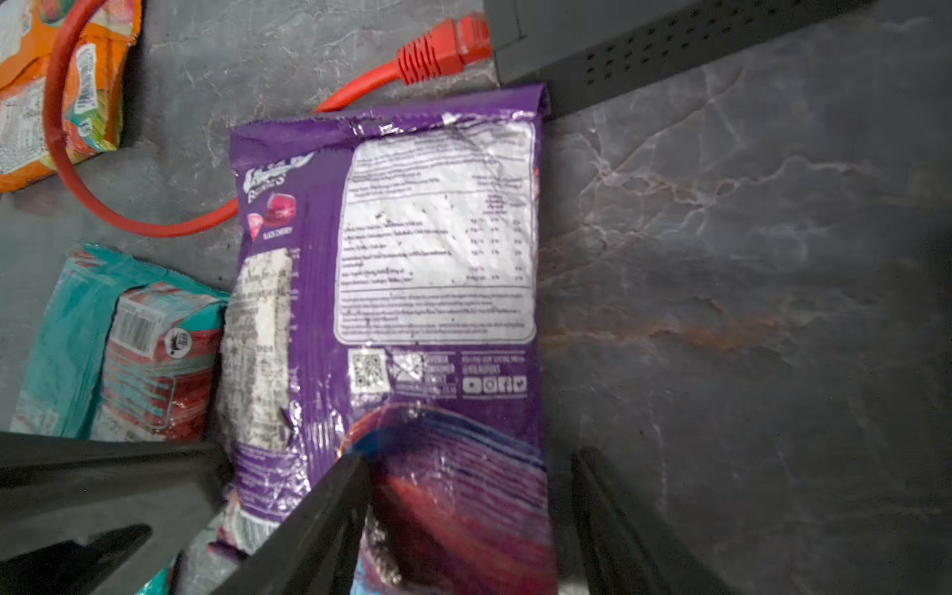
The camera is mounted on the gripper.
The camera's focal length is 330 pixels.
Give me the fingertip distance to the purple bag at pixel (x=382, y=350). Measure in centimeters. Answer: Approximately 4.3 centimetres
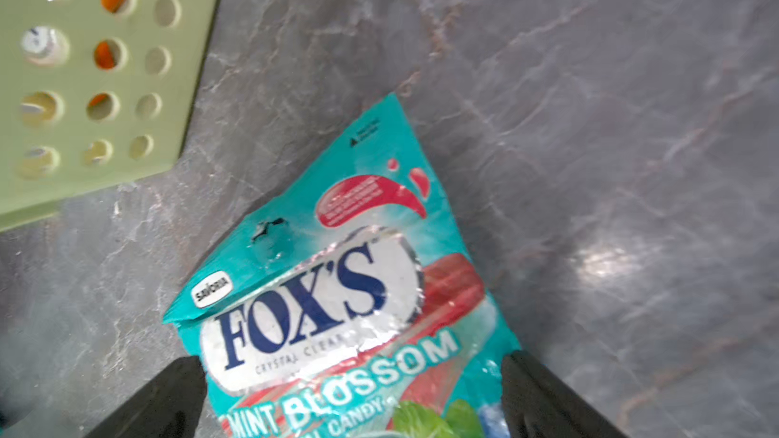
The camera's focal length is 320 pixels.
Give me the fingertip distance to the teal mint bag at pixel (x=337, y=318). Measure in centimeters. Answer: Approximately 1.9 centimetres
